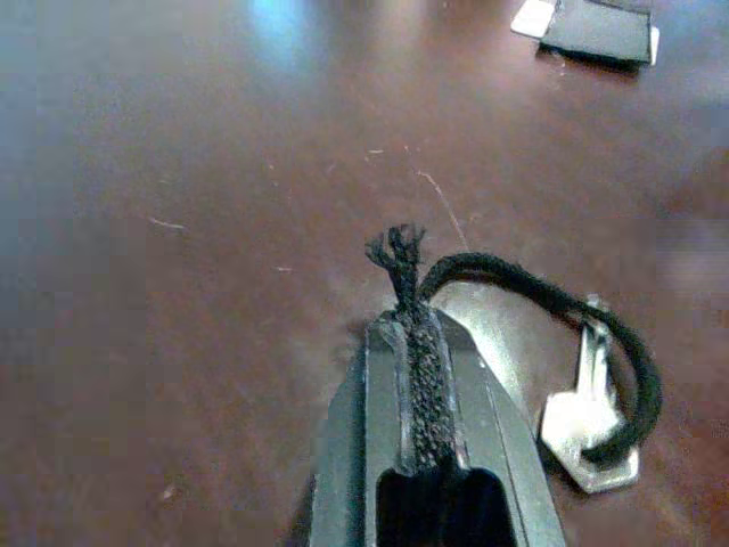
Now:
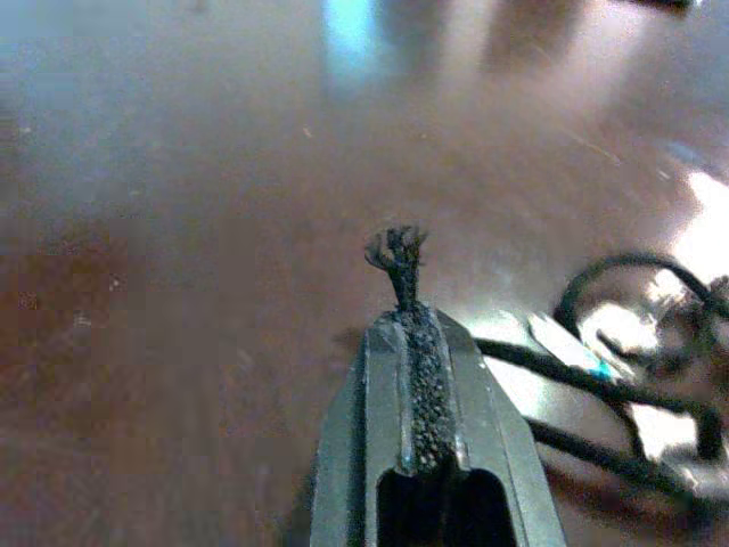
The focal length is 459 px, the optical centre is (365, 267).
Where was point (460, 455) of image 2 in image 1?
on the gripper
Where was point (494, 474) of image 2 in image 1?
on the gripper
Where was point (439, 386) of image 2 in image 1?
on the gripper
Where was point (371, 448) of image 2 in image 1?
on the gripper
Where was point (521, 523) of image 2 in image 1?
on the gripper
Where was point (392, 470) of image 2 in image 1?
on the gripper
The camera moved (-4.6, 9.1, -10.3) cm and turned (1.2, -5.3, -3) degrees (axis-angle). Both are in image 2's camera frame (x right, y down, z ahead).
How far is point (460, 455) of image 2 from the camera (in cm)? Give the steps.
In image 1: it moves with the camera, so can't triangulate
Estimated depth ≈ 6.8 cm
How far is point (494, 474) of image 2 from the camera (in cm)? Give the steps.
In image 1: it moves with the camera, so can't triangulate
Estimated depth ≈ 6.5 cm
